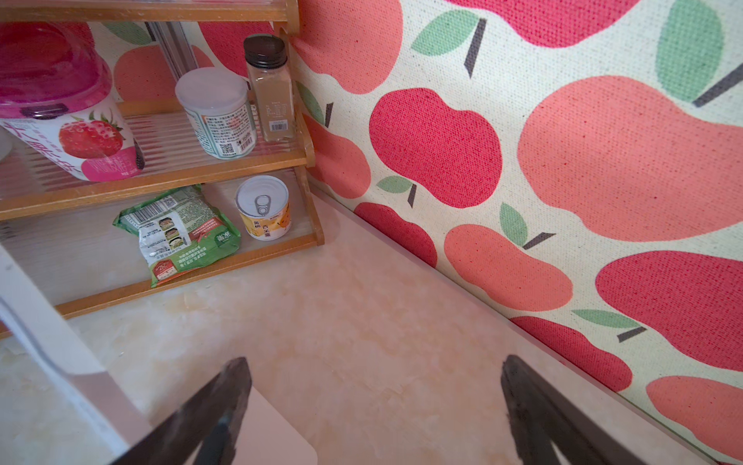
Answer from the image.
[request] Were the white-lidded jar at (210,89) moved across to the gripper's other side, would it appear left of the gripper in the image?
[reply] No.
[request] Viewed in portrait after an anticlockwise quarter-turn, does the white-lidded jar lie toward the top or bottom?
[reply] Bottom.
